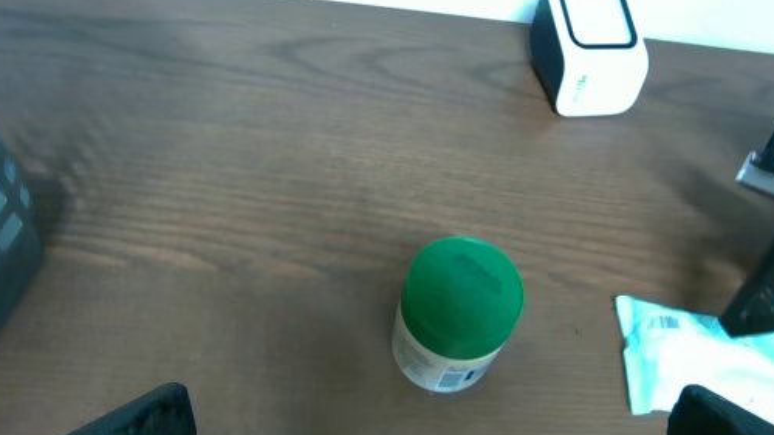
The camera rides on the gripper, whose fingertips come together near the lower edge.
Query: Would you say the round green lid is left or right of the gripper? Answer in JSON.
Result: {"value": "right"}
